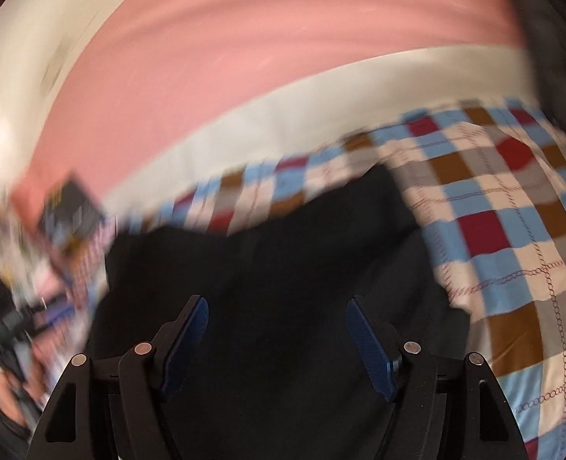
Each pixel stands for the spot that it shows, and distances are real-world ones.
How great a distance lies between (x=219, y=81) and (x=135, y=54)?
0.254 m

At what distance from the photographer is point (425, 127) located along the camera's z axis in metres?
0.406

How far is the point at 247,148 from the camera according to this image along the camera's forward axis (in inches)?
21.88

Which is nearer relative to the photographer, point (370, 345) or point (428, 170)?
point (370, 345)

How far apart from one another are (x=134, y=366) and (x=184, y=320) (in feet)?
0.104

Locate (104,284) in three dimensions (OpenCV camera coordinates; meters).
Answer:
(-0.508, 0.153, 0.532)

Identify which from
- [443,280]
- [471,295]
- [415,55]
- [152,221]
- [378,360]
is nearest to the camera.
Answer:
[378,360]

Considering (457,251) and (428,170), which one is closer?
(457,251)

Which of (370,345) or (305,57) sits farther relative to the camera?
(305,57)

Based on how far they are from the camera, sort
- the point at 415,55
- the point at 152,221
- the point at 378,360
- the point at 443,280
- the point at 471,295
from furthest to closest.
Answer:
the point at 152,221 > the point at 415,55 > the point at 443,280 > the point at 471,295 > the point at 378,360

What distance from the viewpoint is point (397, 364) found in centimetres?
6.1

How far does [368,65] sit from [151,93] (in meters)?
0.509

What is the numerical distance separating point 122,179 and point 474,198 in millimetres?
935

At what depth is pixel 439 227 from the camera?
28.1 centimetres

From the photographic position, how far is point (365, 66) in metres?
0.381

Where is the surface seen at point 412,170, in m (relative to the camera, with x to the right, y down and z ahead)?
(0.228, -0.105, 0.370)

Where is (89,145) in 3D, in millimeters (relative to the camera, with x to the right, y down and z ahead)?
(-658, -301, 585)

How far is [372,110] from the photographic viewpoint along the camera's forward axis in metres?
0.446

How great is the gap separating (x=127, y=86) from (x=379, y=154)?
0.642 metres

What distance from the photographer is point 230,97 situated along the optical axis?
0.470 m

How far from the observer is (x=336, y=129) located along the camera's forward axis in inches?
19.36

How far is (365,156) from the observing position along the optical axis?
0.443 m

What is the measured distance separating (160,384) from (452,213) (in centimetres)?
37.0
